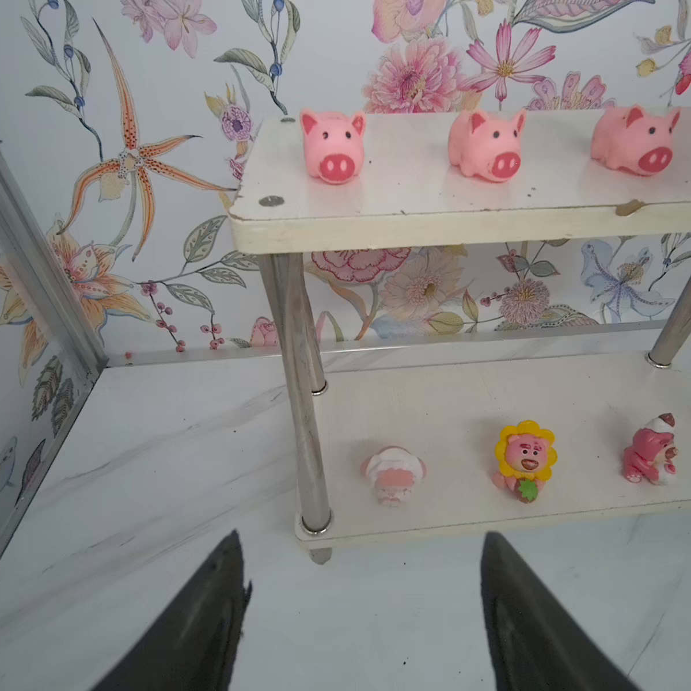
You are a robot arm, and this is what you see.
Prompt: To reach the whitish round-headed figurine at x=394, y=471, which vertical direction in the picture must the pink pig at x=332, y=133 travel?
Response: down

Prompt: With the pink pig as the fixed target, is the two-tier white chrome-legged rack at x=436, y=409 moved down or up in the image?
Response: up

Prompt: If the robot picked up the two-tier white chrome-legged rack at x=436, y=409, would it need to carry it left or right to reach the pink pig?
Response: left

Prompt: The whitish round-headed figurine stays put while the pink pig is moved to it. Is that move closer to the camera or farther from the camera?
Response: farther

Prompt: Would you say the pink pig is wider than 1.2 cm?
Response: yep

